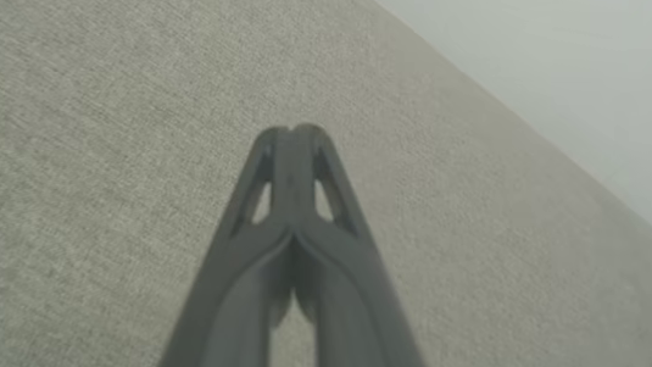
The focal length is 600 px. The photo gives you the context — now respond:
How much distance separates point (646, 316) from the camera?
0.446 meters

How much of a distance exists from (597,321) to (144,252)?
0.992ft

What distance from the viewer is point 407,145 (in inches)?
14.04

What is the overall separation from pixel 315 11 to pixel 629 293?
0.306 metres

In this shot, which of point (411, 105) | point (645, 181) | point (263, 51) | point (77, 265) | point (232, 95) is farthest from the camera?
point (645, 181)

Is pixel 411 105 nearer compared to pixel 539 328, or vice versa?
pixel 539 328

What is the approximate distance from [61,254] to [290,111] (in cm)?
14.1

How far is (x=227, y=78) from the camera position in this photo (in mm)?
284

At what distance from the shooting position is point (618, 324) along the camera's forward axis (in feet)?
1.332

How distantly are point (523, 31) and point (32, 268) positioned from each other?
0.619 meters

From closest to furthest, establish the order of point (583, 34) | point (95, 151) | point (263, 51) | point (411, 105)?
point (95, 151) → point (263, 51) → point (411, 105) → point (583, 34)

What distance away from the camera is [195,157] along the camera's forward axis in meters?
0.245

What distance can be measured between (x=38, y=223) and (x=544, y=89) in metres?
0.658

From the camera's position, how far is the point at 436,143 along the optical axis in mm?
382

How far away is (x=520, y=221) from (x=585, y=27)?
0.377 meters

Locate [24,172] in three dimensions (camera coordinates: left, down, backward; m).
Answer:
(0.099, -0.004, -0.196)

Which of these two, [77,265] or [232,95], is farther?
[232,95]

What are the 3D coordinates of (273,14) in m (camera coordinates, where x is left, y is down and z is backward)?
(0.030, -0.101, -0.344)

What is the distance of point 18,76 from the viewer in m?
0.211

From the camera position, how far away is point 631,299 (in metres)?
0.446

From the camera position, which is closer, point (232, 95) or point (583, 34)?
point (232, 95)

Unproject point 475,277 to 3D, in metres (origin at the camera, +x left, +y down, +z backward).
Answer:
(-0.080, 0.049, -0.328)

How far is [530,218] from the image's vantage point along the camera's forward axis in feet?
1.339
